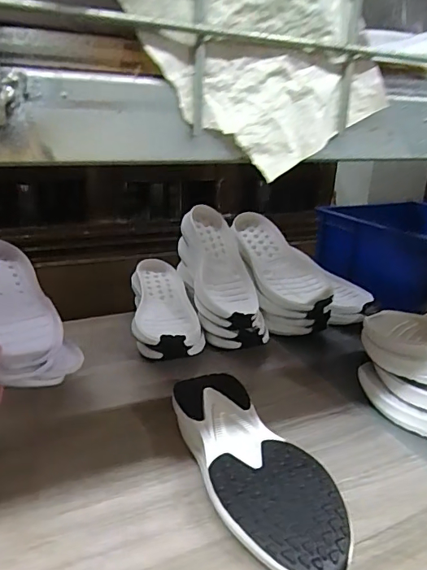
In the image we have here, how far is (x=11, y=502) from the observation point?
0.46 meters

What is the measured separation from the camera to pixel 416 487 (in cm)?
50.0

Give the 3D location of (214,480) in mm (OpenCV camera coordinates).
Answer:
(1, 190, 455)

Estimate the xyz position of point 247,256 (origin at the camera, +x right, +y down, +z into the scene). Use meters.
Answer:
(0.065, -0.054, 0.881)

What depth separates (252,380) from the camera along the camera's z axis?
2.204 feet

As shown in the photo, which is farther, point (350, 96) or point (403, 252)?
point (403, 252)

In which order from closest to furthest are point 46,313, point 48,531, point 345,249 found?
point 48,531
point 46,313
point 345,249

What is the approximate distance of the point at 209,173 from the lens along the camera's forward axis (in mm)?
2042

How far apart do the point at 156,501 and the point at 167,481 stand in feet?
0.09

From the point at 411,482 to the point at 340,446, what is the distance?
8.4 centimetres

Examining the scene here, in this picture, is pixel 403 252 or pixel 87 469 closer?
pixel 87 469

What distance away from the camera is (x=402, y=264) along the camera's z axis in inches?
38.41

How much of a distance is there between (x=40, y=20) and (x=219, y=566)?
0.42 m

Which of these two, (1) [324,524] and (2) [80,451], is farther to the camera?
(2) [80,451]

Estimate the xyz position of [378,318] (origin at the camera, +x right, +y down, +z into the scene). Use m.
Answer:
(0.257, 0.052, 0.723)

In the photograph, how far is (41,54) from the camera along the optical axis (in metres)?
0.15

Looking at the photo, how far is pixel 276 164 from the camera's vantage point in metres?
0.19

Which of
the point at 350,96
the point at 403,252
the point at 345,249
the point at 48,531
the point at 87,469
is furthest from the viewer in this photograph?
the point at 345,249

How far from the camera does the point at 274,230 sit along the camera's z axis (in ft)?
3.03

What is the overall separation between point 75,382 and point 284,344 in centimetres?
34.4

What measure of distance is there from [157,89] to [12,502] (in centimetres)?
44.8

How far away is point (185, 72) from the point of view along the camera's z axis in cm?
16.4

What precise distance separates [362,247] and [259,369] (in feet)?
1.53
